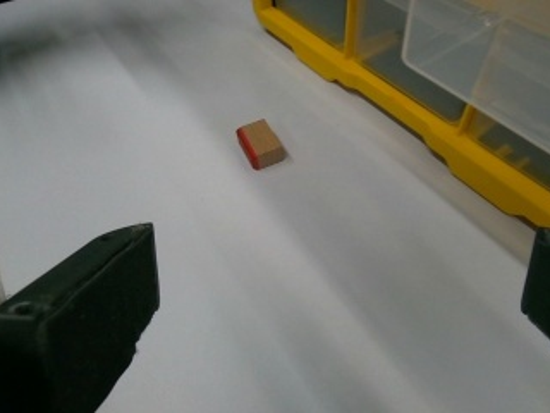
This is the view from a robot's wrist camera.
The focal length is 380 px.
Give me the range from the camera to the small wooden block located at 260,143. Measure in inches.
The depth is 11 in.
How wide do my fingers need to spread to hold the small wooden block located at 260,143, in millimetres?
It measures about 26 mm.
